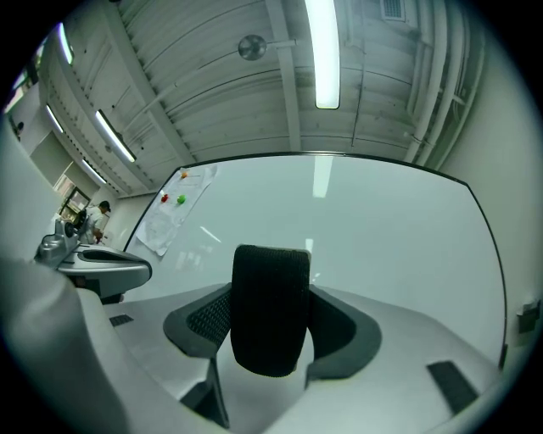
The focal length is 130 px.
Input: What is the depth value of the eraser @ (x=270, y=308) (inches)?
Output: Roughly 3.3 inches.
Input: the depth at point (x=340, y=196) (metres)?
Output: Roughly 0.231 metres.
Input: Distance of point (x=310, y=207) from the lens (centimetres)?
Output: Roughly 23.0 centimetres.
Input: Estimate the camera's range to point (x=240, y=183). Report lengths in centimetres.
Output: Roughly 30.5 centimetres.
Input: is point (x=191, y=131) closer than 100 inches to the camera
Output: Yes.
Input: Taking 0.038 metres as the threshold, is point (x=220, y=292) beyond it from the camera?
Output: Yes.
